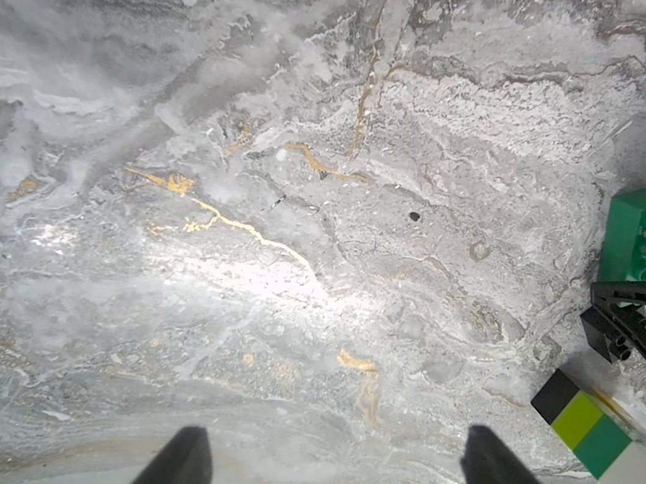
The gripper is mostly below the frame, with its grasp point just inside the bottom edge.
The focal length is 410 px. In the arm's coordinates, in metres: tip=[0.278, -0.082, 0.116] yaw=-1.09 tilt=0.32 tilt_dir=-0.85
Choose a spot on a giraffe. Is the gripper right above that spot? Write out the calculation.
Giraffe: at (640, 481)
Spot straight below the gripper: (267, 245)
Gap right in the picture ≈ 0.189 m
Gap up in the picture ≈ -0.131 m
Picture right, in the arm's axes = (cos(yaw), sin(yaw)) = (cos(-1.09), sin(-1.09)) = (0.462, -0.887)
Picture up, in the arm's axes = (-sin(yaw), cos(yaw)) = (0.887, 0.462)
Move = gap right · picture right + gap up · picture up = 0.189 · (0.462, -0.887) + (-0.131) · (0.887, 0.462) = (-0.029, -0.228) m
Goal = tip + move = (0.278, -0.082) + (-0.029, -0.228) = (0.249, -0.310) m
Distance to move = √((-0.029)² + (-0.228)²) = 0.230 m
Lined up (within 0.02 m)? 0.230 ≥ 0.02, so no
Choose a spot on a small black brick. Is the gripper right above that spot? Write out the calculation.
Small black brick: at (610, 339)
Spot straight below the gripper: (267, 245)
Gap right in the picture ≈ 0.210 m
Gap up in the picture ≈ -0.084 m
Picture right, in the arm's axes = (cos(yaw), sin(yaw)) = (cos(-1.09), sin(-1.09)) = (0.462, -0.887)
Picture up, in the arm's axes = (-sin(yaw), cos(yaw)) = (0.887, 0.462)
Move = gap right · picture right + gap up · picture up = 0.210 · (0.462, -0.887) + (-0.084) · (0.887, 0.462) = (0.023, -0.225) m
Goal = tip + move = (0.278, -0.082) + (0.023, -0.225) = (0.301, -0.307) m
Distance to move = √(0.023² + (-0.225)²) = 0.226 m
Lined up (within 0.02 m)? 0.226 ≥ 0.02, so no
